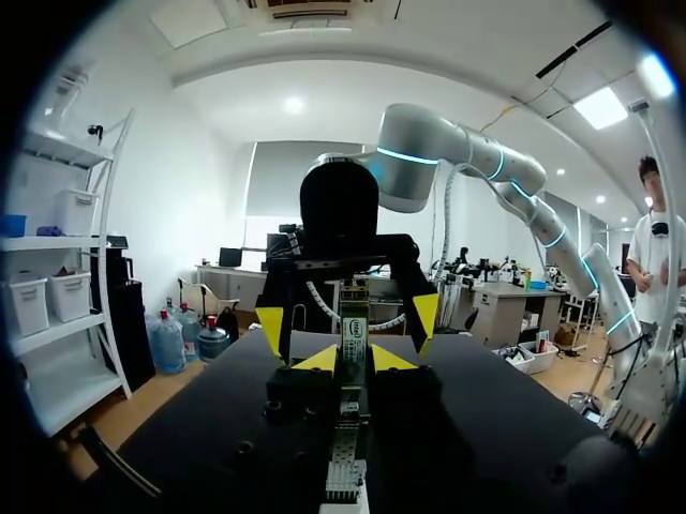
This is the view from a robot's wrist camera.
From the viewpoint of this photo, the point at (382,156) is 30.9 cm away.
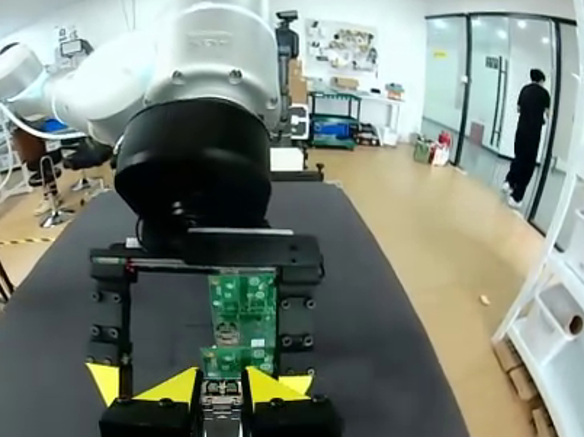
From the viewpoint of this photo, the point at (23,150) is 177.0 cm away.
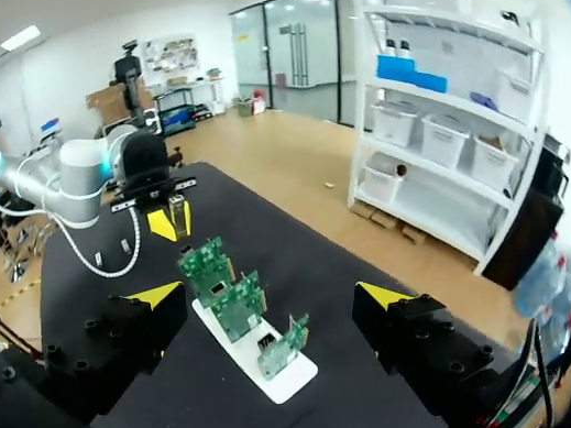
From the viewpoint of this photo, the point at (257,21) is 326.9 cm away.
